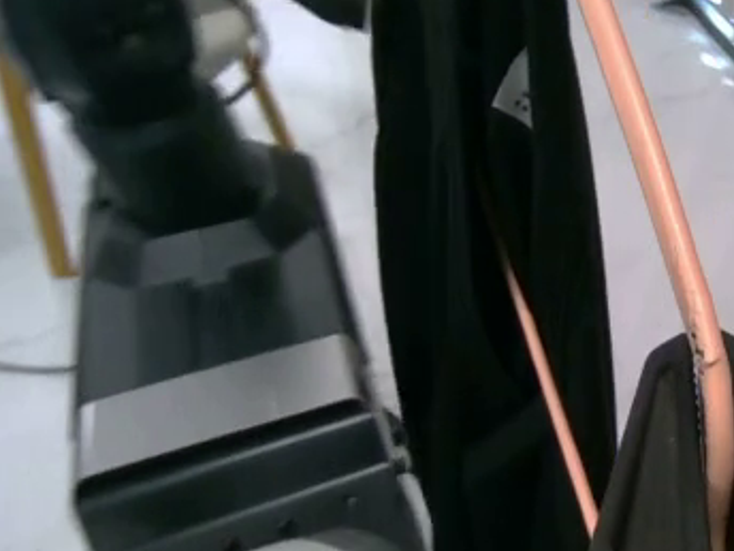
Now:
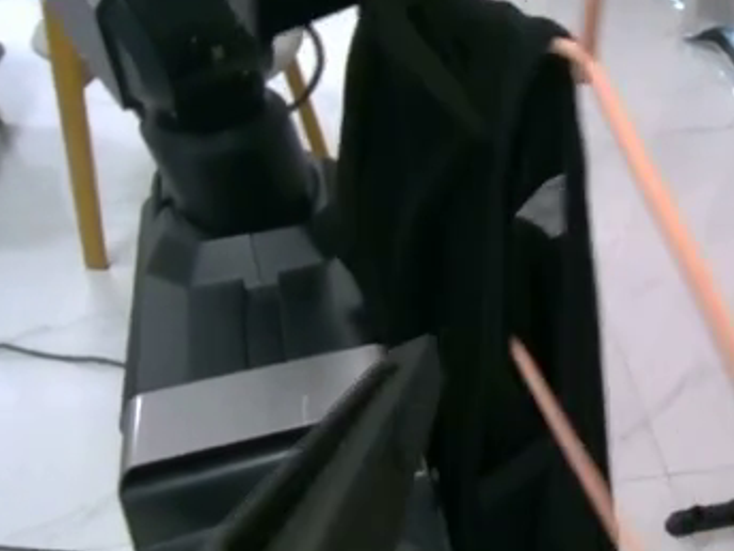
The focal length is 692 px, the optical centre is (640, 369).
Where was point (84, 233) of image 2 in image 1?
[46, 242]
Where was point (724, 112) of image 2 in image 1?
[696, 77]
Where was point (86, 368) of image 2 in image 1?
[61, 379]
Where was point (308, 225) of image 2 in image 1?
[256, 217]
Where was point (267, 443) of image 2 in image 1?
[225, 444]
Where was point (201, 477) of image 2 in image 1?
[159, 483]
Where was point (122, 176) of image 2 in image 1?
[83, 180]
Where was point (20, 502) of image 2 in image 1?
[3, 519]
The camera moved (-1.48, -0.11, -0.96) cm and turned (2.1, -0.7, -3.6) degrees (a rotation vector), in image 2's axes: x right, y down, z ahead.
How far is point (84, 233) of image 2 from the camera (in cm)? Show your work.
Same point in image 1: (46, 242)
Lens distortion: too large to triangulate
Estimated depth ≈ 132.8 cm
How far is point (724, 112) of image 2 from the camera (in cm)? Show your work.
Same point in image 1: (696, 77)
Lens distortion: small
With the camera's turn undone = (696, 77) rotated by (-2.1, 0.7, 3.6) degrees = (721, 110)
Disparity in x = 721 − 724 = -3 px, too small to triangulate
Estimated depth ≈ 240.3 cm
